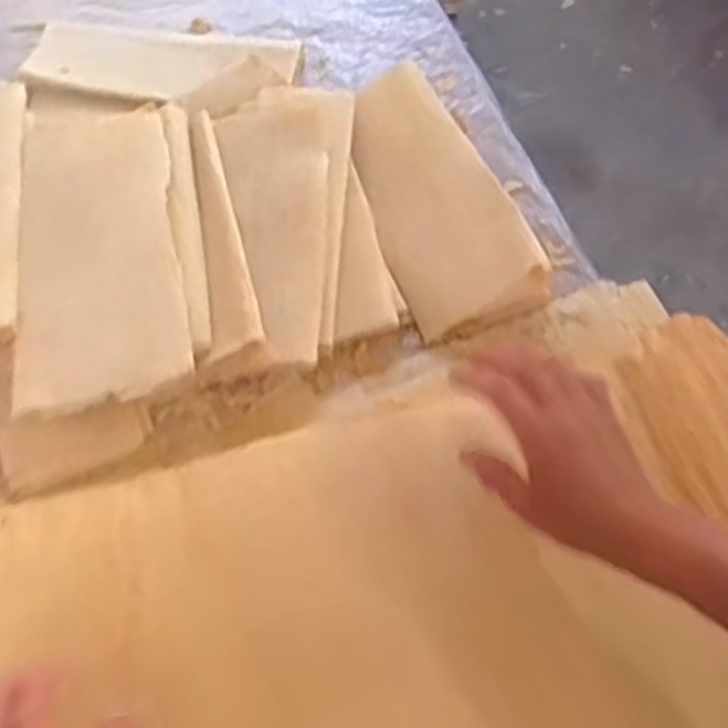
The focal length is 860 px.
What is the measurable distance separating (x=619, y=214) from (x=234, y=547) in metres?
1.050

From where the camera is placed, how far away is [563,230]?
796 millimetres

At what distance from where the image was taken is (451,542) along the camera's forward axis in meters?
0.591

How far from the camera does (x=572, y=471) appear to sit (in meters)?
0.521

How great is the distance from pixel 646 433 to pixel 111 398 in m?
0.400

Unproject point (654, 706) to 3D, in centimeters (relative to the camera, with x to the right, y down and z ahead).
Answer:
(17.7, 20.6, 55.1)

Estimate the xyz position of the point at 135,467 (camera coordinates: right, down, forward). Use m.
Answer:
(-0.172, 0.076, 0.663)

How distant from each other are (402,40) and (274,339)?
0.433 m

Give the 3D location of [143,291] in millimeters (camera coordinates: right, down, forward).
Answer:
(-175, -59, 682)

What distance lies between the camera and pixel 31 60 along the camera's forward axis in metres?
0.874

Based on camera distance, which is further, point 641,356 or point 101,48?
point 101,48

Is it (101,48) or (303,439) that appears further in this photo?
(101,48)

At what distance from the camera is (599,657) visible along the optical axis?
56.3 centimetres

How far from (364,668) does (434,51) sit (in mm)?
643

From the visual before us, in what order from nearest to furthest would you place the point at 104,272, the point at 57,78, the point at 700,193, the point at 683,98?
the point at 104,272 → the point at 57,78 → the point at 700,193 → the point at 683,98

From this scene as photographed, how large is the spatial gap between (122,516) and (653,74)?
57.96 inches

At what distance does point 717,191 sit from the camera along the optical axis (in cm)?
148.2

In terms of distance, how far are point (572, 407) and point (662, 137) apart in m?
1.195

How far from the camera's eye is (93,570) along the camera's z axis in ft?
1.903

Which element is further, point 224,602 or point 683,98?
point 683,98

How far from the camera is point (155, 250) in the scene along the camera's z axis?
27.54 inches

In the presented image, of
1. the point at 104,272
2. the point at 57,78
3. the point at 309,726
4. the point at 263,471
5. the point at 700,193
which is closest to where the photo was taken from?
the point at 309,726

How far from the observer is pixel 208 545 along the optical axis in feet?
1.930
